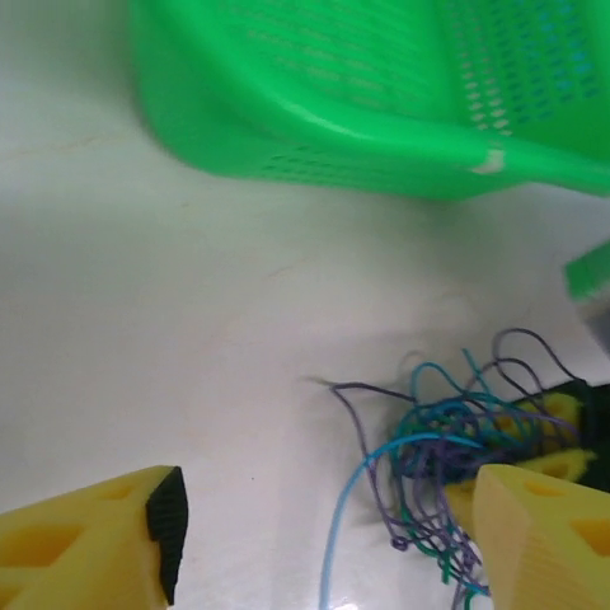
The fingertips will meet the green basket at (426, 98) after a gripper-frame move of 6.1 centimeters to the right, 5.3 centimeters up and 26.2 centimeters forward.
